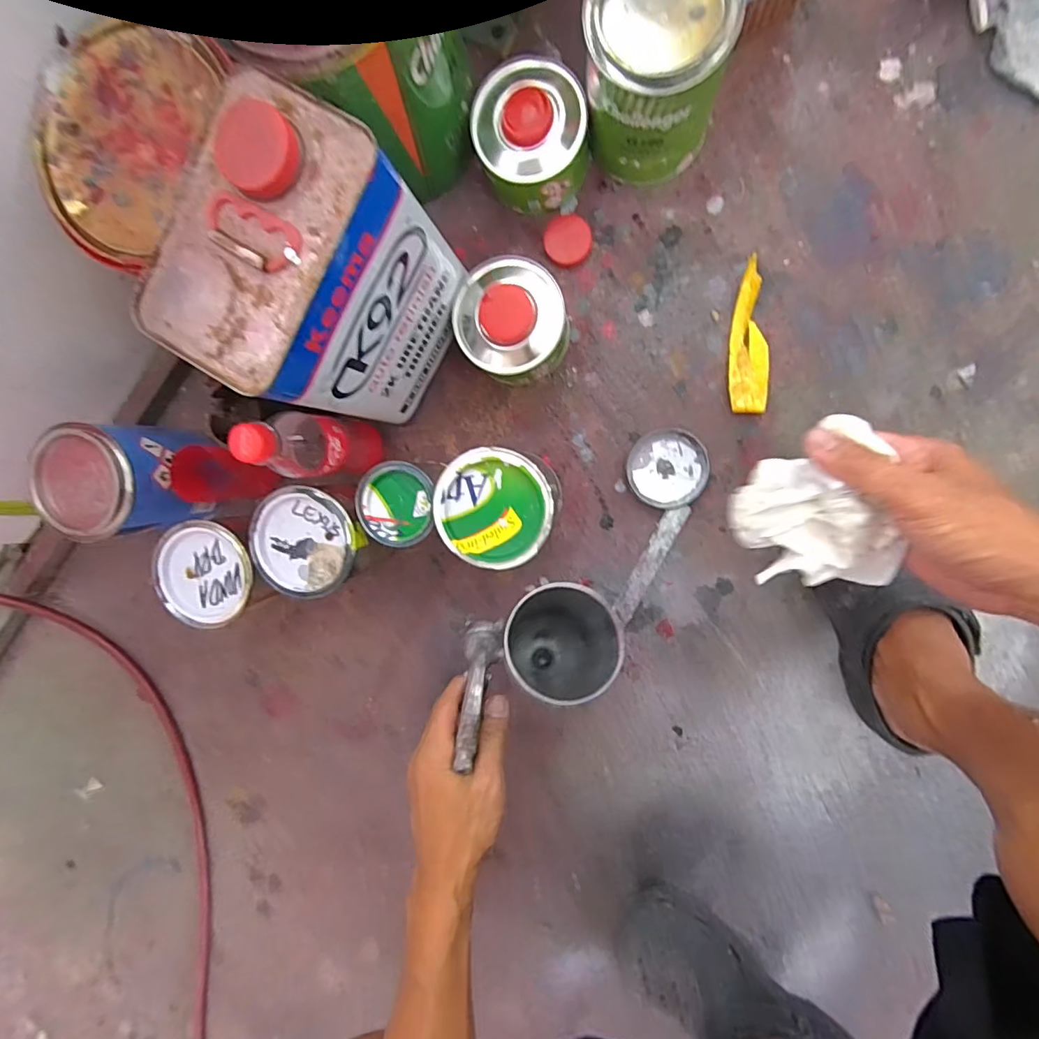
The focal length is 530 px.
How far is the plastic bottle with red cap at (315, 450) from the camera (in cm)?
47.0
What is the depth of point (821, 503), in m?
0.324
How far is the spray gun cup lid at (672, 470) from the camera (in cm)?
51.8
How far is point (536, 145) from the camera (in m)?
0.438
